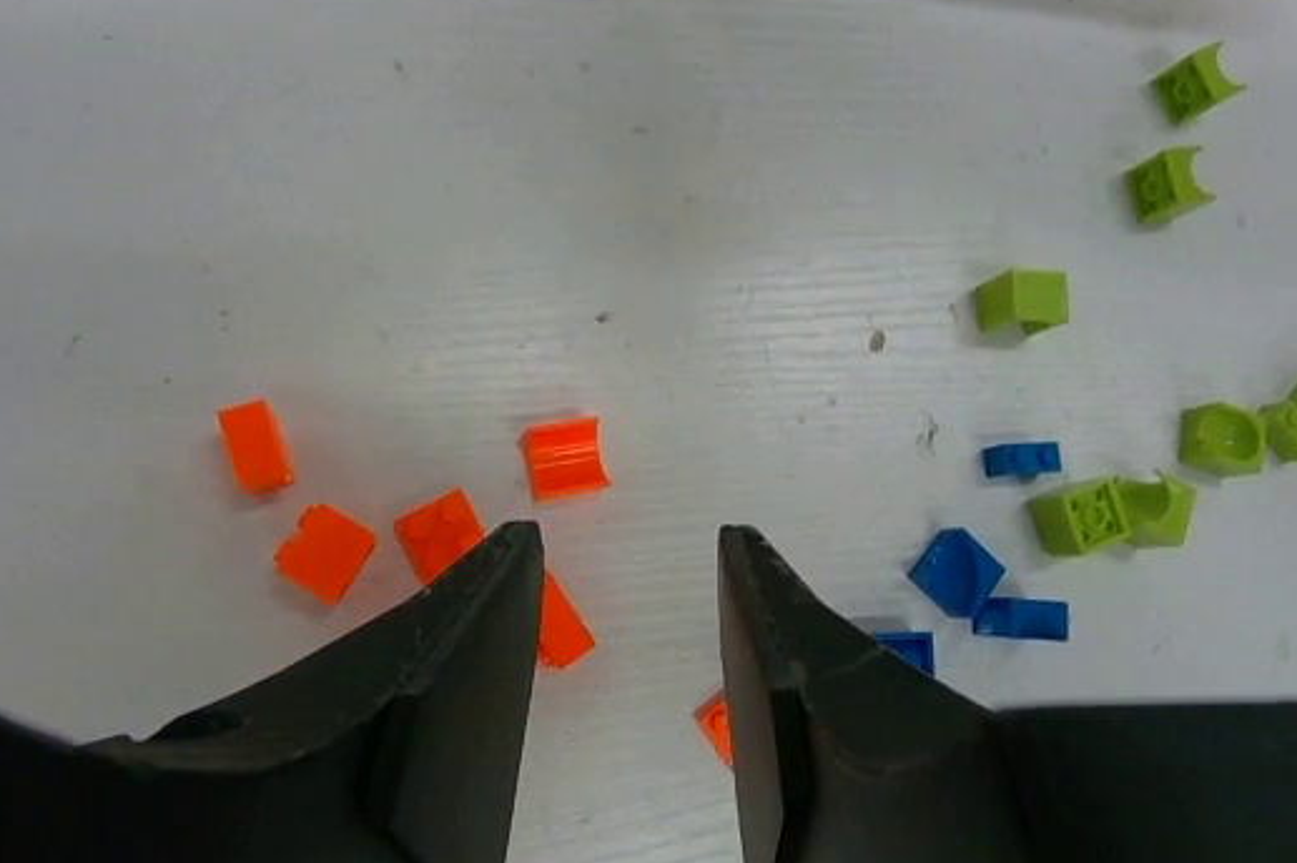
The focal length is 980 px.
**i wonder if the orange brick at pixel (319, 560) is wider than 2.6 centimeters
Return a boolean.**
false

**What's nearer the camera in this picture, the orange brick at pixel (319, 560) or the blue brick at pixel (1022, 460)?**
the orange brick

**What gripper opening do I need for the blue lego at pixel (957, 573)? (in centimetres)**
1.9 centimeters

